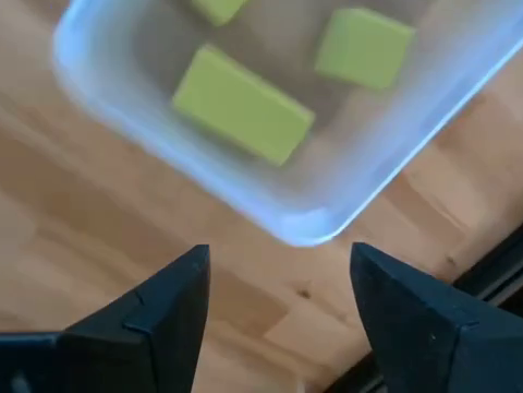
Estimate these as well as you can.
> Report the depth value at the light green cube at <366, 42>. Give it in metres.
0.186 m.
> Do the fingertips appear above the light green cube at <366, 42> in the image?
No.
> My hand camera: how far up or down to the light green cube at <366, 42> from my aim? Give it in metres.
Move 0.067 m up.
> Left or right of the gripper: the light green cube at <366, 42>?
Right, I think.
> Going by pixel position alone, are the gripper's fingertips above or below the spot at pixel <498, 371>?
In the image, the gripper's fingertips are above the spot at pixel <498, 371>.
